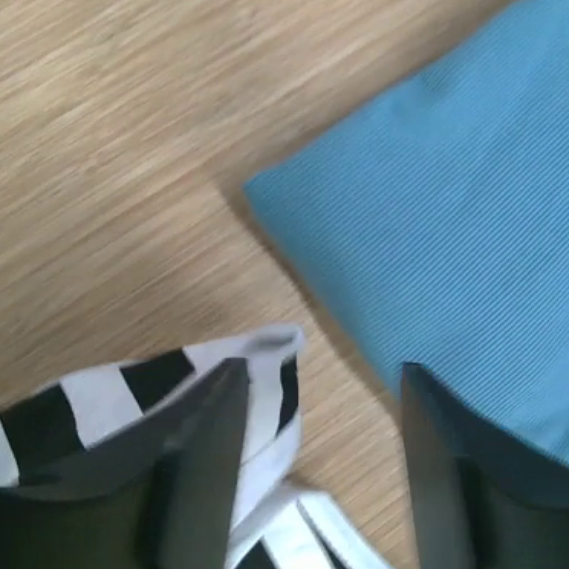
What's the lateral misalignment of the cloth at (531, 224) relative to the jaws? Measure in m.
Best guess: 0.073 meters to the right.
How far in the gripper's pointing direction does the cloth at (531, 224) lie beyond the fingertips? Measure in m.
About 0.075 meters, forward only.
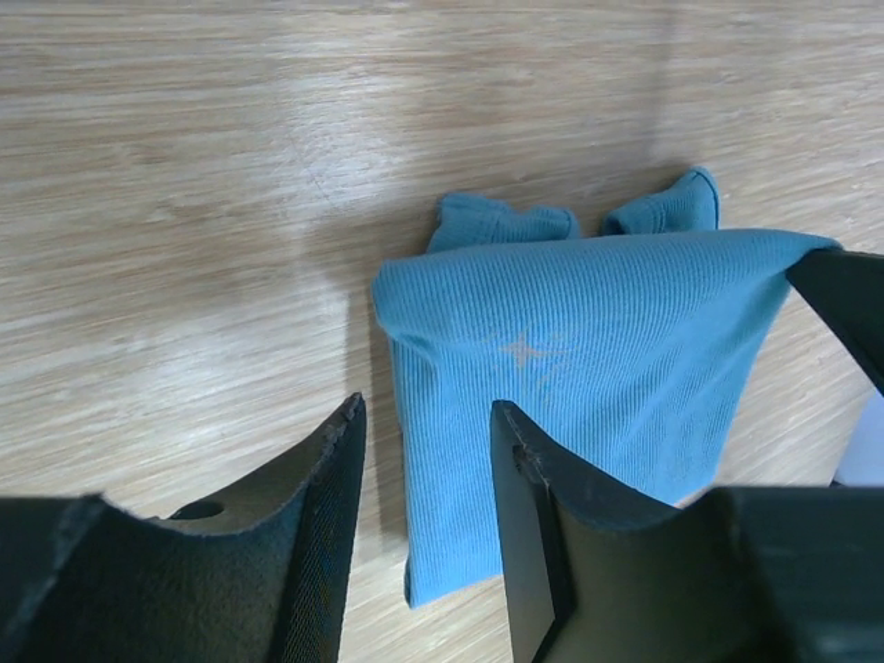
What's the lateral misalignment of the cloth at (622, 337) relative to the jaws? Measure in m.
Best guess: 0.063 meters to the right.
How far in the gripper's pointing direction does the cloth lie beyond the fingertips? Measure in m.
About 0.033 meters, forward only.
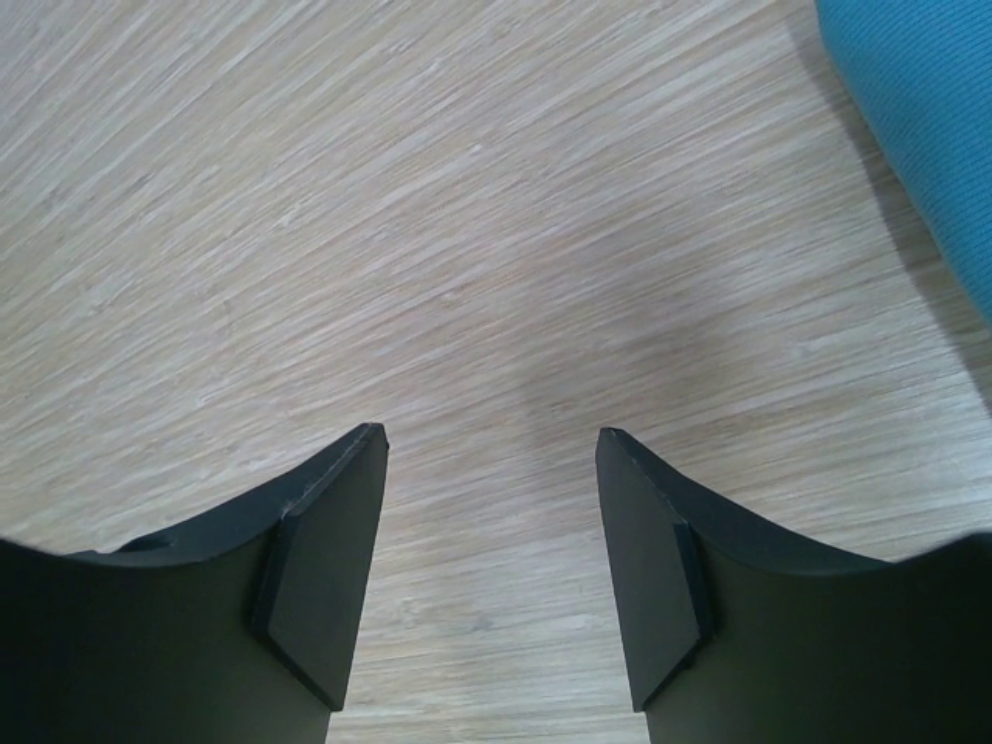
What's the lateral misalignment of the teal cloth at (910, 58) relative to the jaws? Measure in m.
Best guess: 0.100 meters to the right.
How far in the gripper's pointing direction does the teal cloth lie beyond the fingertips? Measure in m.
About 0.067 meters, forward only.
